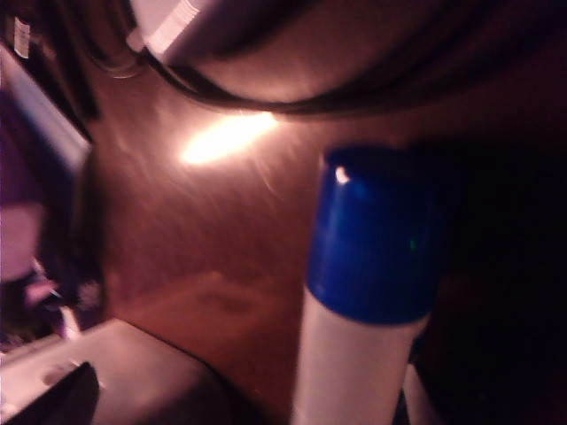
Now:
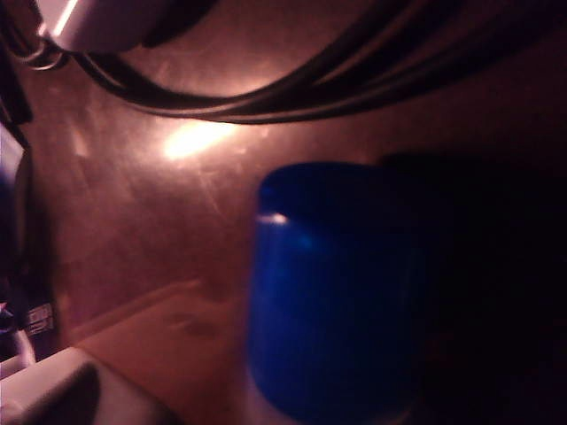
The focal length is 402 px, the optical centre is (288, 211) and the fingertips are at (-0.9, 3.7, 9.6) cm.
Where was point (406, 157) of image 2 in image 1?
[428, 143]
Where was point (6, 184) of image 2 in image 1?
[67, 172]
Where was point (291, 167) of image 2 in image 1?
[343, 150]
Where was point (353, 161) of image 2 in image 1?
[387, 147]
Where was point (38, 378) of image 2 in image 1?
[92, 342]
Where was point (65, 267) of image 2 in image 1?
[118, 248]
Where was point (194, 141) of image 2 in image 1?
[256, 135]
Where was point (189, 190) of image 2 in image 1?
[247, 176]
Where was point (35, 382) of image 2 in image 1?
[90, 344]
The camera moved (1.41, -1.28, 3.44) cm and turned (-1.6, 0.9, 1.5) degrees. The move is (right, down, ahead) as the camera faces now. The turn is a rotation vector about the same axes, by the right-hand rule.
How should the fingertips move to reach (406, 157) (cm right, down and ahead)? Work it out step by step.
Same point in image 1: (428, 143)
Lens distortion: small
Corrected for the turn = (428, 143) rotated by (1.6, -0.9, -1.5) degrees = (420, 128)
Shift in y = 128 - 157 = -29 px
Pixels from centre = 128 - 211 = -83 px
Depth = (focal length * move down - pixels from centre * move ahead) / shift = (402 * (-1.28) - (-83) * 3.44) / (-29) = (-514.56 - (-285.52)) / (-29) = -229.04 / (-29) = 7.9 cm
Right of the camera = (x - centre x) * depth / focal length = (406 - 288) * 7.9 / 402 = 2.3 cm
Down from the camera = (y - centre y) * depth / focal length = (157 - 211) * 7.9 / 402 = -1.1 cm
Offset = (right, down, depth) - fingertips = (2.3, -1.1, 7.9) - (-0.9, 3.7, 9.6) = (3.2, -4.8, -1.7) cm
If I closed now, would that point be between the fingertips? no
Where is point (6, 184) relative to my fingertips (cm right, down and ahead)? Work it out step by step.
Same point in image 1: (67, 172)
Lens distortion: small
Corrected for the turn = (67, 172) rotated by (1.6, -0.9, -1.5) degrees = (57, 166)
Shift in x = 57 - 6 = 51 px
Pixels from centre = 57 - 288 = -231 px
Depth = (focal length * move right - pixels from centre * move ahead) / shift = (402 * 1.41 - (-231) * 3.44) / 51 = (566.82 - (-794.64)) / 51 = 1361.46 / 51 = 26.7 cm
Right of the camera = (x - centre x) * depth / focal length = (6 - 288) * 26.7 / 402 = -18.7 cm
Down from the camera = (y - centre y) * depth / focal length = (184 - 211) * 26.7 / 402 = -1.8 cm
Offset = (right, down, depth) - fingertips = (-18.7, -1.8, 26.7) - (-0.9, 3.7, 9.6) = (-17.8, -5.5, 17.1) cm
If I closed now, would that point be between the fingertips? no
